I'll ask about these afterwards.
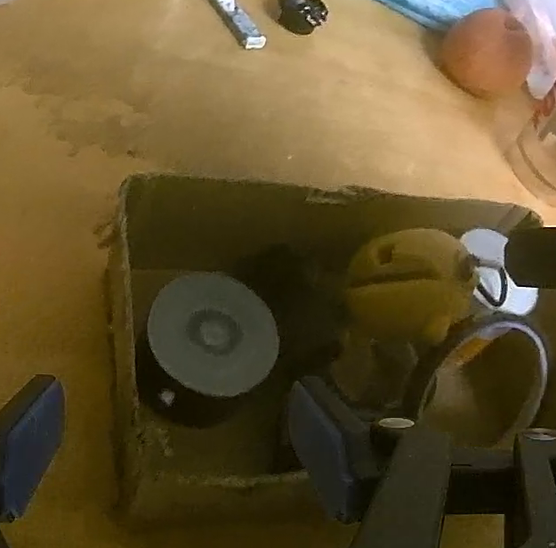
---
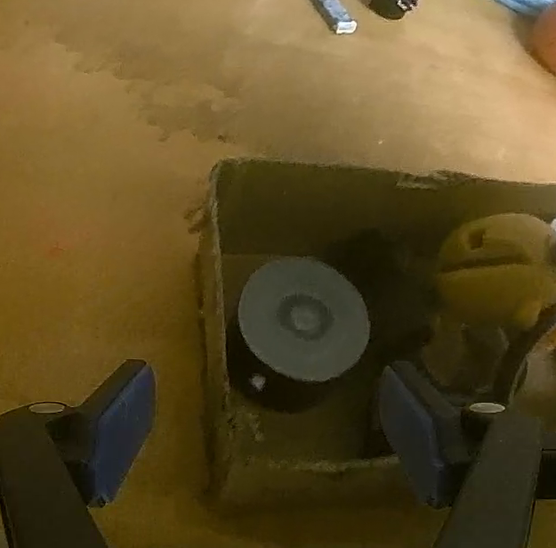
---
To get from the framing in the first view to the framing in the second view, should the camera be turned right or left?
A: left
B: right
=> A
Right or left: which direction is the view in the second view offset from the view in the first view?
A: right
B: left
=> B
